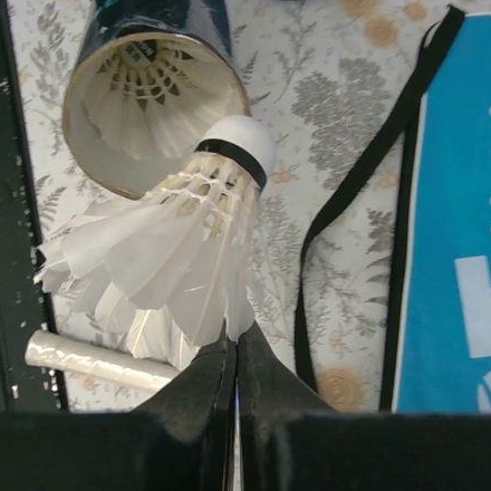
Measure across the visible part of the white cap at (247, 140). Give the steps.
Physical span ~ 2.3 cm
Endpoints: (216, 122), (276, 157)
Span in pixels = sqrt((276 - 216)**2 + (157 - 122)**2) = 69 px
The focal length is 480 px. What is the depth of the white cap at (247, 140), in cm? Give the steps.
Distance = focal length * physical span / span in pixels = 480 * 2.3 / 69 = 16.0 cm
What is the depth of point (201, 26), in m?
0.16
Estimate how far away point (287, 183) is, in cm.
44.0
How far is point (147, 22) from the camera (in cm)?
14.9
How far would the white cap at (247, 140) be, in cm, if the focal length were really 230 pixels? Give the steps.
Distance = focal length * physical span / span in pixels = 230 * 2.3 / 69 = 7.7 cm
